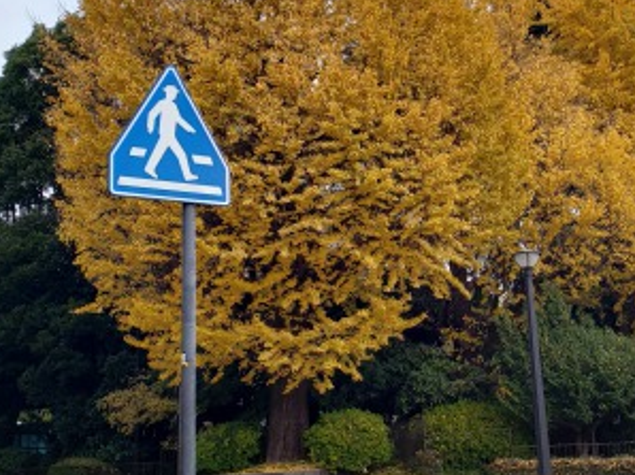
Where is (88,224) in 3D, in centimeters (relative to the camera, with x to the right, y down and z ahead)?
(-492, -29, 2001)

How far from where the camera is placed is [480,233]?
775 inches

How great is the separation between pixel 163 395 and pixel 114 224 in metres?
5.88

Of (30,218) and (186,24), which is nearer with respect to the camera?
(186,24)

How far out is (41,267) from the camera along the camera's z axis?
28.2m

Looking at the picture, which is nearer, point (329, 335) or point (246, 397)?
point (329, 335)

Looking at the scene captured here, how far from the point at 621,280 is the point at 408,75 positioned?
932cm

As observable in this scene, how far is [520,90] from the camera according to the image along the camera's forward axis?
23873mm

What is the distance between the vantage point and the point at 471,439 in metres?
20.8

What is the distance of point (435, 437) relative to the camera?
21.0 metres

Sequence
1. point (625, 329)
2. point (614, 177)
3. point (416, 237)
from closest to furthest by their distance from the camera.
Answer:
point (416, 237) → point (614, 177) → point (625, 329)

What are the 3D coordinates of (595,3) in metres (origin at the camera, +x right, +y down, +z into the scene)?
(8.85, -7.48, 27.46)

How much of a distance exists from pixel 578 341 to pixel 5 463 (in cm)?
1778

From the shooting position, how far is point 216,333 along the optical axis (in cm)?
1807

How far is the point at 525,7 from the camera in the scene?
1030 inches

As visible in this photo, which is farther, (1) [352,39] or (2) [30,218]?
(2) [30,218]

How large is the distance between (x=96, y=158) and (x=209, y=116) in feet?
9.70

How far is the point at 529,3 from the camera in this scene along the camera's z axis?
26.8 m

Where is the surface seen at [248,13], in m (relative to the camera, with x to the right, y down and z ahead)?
(-1.45, -4.78, 19.16)

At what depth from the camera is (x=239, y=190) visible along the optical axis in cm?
1783

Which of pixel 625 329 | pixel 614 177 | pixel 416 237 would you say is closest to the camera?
pixel 416 237

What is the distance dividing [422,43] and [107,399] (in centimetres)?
1224

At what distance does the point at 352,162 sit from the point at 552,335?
6757 millimetres
